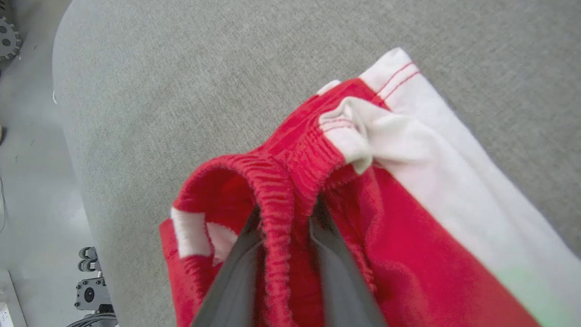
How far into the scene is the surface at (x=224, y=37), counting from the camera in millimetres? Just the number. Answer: 152
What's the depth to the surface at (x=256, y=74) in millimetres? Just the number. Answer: 137
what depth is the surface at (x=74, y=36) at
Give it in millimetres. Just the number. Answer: 224
